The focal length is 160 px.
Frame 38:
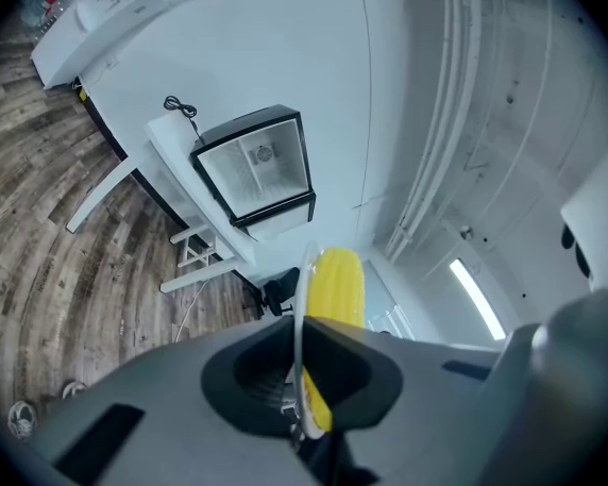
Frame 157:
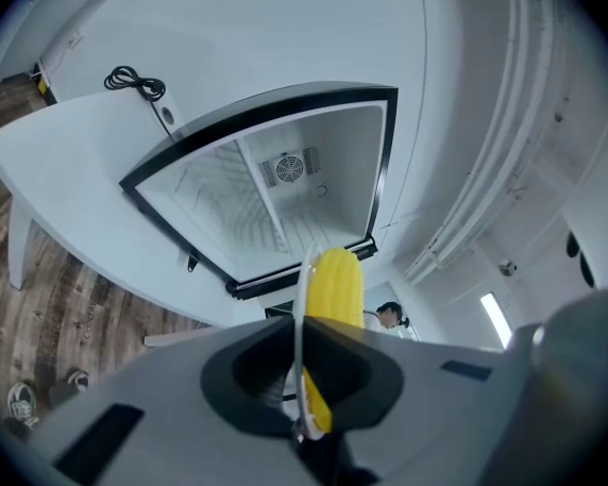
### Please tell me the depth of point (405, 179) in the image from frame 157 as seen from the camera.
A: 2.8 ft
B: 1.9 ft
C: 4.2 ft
C

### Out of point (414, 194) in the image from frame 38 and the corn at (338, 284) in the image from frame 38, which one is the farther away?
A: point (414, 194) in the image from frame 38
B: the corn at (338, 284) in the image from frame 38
A

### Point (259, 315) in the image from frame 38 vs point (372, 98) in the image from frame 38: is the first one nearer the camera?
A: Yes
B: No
B

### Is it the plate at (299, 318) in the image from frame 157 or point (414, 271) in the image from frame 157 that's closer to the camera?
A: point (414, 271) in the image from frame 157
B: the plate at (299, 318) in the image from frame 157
B

